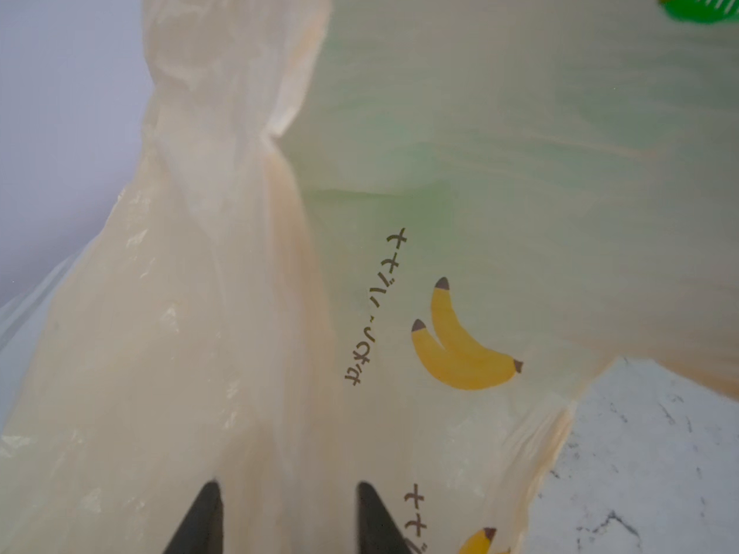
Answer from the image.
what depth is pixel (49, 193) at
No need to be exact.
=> 38cm
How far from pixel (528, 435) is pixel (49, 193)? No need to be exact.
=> 48cm
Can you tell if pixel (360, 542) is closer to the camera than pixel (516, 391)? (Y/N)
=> Y
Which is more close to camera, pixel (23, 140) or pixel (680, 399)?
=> pixel (680, 399)
